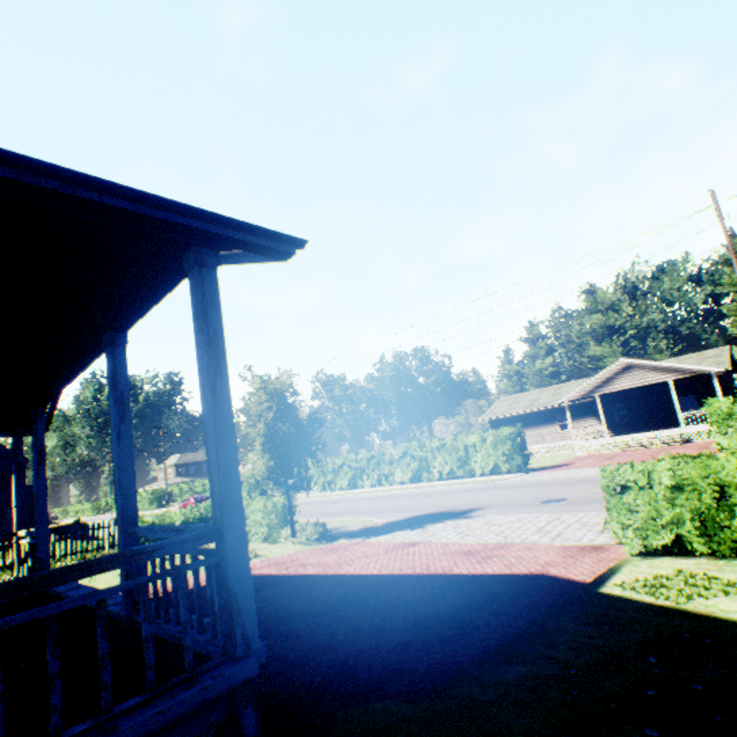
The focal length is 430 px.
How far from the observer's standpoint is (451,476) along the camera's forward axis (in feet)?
103

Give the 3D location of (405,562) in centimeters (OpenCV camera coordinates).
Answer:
(91, 473, 1036)

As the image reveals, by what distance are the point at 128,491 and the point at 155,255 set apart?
3.00 meters

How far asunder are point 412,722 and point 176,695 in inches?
72.9

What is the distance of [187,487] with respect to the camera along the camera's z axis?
61.7m

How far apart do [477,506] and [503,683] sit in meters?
14.4

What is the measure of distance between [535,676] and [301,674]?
99.6 inches

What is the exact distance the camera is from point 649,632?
5019 mm

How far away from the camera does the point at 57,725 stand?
2.58 meters

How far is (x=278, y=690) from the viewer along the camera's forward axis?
4.46 meters

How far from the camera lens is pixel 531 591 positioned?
6797mm

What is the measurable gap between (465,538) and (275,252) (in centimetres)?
1125

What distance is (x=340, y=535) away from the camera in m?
16.5

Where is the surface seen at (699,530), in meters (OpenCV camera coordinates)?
(6.09, 2.99, 7.65)

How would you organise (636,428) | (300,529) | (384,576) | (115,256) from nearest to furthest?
(115,256) < (384,576) < (300,529) < (636,428)

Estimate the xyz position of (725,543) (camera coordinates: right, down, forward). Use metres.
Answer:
(6.32, 3.12, 7.35)

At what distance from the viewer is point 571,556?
895 cm

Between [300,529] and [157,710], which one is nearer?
[157,710]

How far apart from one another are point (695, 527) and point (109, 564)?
950 centimetres

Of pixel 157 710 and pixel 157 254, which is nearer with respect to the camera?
pixel 157 710

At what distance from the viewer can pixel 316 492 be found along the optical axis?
44.9 meters

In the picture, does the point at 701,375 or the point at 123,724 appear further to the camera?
the point at 701,375

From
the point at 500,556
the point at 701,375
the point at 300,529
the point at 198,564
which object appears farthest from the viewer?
the point at 701,375
